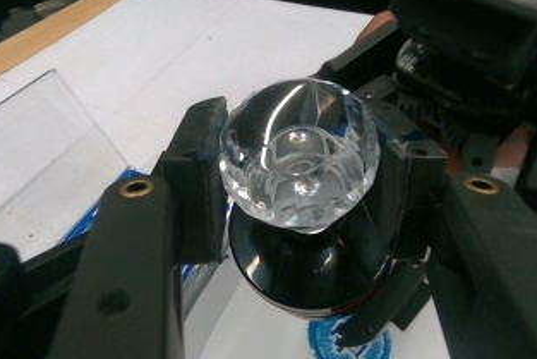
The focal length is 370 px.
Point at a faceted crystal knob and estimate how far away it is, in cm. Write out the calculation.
Position in the image: (299, 148)
Opposite edges: (299, 79), (299, 231)
Span in pixels = 231 − 79 = 152 px
Actual span ≈ 4.0 cm
Depth = focal length × actual span ÷ span in pixels = 370 × 4.0 ÷ 152 = 9.7 cm
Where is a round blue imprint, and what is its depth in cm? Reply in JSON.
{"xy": [323, 337], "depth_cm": 20.4}
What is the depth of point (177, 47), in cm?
42.5
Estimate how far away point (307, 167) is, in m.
0.09
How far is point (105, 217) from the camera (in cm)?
6.8
